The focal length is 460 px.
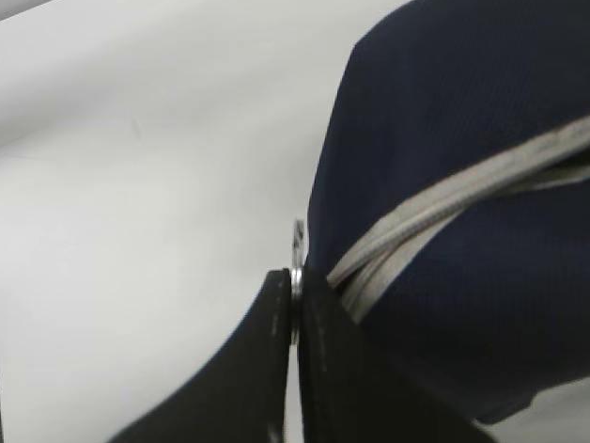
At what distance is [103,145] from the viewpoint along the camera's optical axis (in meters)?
0.455

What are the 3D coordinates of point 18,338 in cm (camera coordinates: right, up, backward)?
(-20.4, -8.6, -34.8)

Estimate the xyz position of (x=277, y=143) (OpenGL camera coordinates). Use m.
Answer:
(-0.016, 0.073, -0.430)

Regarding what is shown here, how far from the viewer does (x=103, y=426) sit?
1.005 feet

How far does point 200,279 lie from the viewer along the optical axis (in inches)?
14.08

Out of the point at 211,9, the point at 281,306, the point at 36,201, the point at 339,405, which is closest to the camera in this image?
the point at 339,405

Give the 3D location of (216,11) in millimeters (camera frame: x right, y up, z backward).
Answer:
(-97, 260, -567)

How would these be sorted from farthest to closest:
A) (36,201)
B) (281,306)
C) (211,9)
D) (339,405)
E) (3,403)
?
(211,9), (36,201), (3,403), (281,306), (339,405)

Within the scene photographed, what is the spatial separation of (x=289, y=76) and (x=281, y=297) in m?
0.417

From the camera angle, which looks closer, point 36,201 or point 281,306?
point 281,306

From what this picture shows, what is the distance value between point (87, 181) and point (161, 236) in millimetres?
105

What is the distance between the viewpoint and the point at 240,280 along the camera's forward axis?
0.353 metres

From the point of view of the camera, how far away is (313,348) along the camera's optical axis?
0.083 meters

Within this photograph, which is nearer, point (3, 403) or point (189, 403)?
point (189, 403)

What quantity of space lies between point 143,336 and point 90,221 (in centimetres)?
12.4

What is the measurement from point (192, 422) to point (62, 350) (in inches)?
12.76

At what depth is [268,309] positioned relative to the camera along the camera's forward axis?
95 mm

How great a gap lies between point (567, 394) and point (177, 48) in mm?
497

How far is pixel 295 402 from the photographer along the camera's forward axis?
302mm

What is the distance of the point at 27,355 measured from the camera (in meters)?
0.340

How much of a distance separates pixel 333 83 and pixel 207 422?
1.449ft

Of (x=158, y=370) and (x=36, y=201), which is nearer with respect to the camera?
(x=158, y=370)

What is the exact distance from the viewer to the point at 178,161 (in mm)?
431
